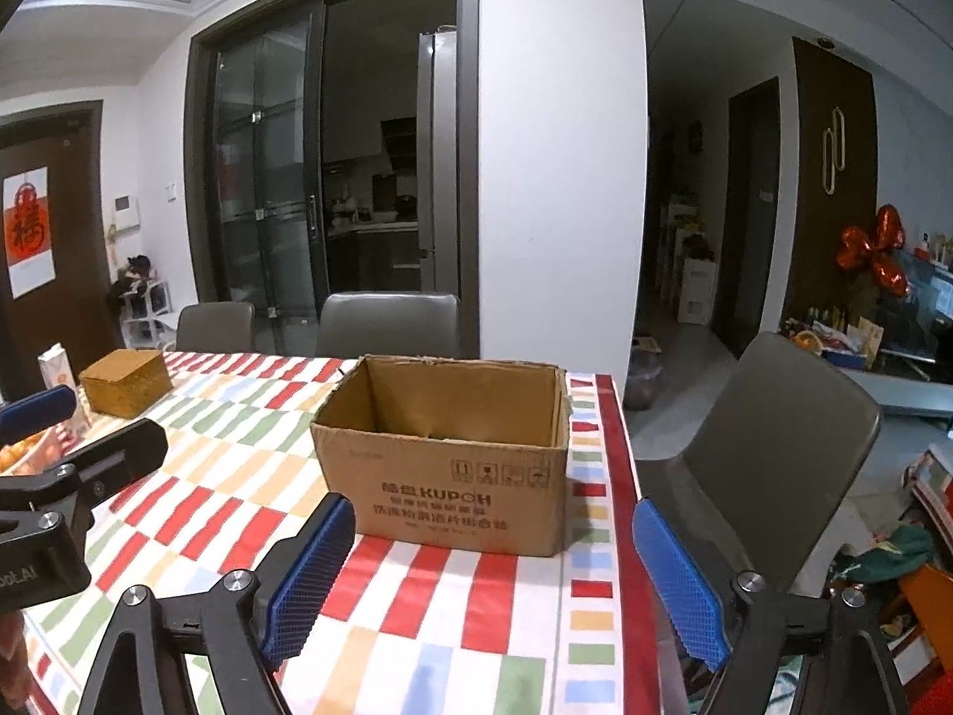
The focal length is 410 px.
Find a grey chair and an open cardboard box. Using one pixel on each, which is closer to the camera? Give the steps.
Grey chair: at (771, 443), depth ≈ 59.6 cm
Open cardboard box: at (449, 456), depth ≈ 32.8 cm
Comparison: 32.8 < 59.6
Closer: open cardboard box
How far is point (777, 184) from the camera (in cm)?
195.4
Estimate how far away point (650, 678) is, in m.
0.255
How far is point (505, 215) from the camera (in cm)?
136.3
